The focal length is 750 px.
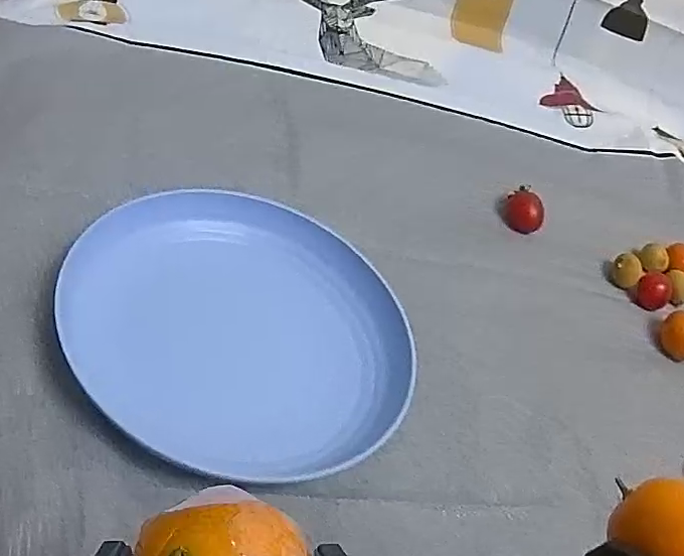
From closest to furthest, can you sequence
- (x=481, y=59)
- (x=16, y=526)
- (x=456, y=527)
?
(x=16, y=526), (x=456, y=527), (x=481, y=59)

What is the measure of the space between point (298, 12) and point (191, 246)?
1.157ft

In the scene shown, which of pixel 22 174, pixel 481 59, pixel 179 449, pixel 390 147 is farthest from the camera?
pixel 481 59

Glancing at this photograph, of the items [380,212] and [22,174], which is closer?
[22,174]

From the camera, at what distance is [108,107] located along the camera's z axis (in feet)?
1.684

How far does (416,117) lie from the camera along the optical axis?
0.636 m

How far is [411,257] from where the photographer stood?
50.9 cm

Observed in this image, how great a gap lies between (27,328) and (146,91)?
0.804 ft

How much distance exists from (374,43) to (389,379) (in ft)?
1.327

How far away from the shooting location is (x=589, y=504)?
41.3 centimetres

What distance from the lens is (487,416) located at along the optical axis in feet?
1.418

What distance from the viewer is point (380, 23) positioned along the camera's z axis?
718 millimetres

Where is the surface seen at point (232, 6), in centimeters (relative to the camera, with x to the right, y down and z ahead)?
(-9.4, -25.4, 66.2)

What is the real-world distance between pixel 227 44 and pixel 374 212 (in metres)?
0.215

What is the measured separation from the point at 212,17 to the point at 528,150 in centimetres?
30.5

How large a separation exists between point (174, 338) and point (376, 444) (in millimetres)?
118

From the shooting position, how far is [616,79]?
793 millimetres

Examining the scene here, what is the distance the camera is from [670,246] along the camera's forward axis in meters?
0.618

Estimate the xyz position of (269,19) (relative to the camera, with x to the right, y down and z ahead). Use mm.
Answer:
(-61, -241, 668)

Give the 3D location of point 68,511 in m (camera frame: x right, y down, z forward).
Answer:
(-0.120, 0.102, 0.303)

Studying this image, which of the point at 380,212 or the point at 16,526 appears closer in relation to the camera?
the point at 16,526

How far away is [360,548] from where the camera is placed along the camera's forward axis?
13.57 inches

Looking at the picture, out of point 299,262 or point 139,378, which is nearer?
point 139,378
